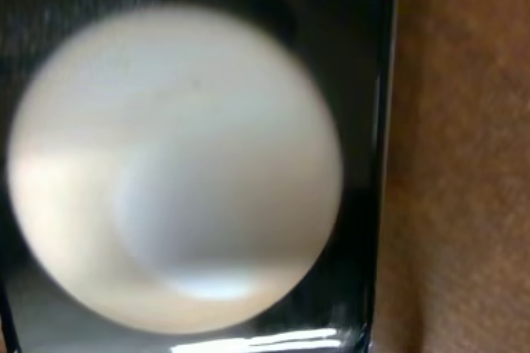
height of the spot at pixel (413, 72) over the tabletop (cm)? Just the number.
0.0
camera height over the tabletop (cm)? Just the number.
8.5
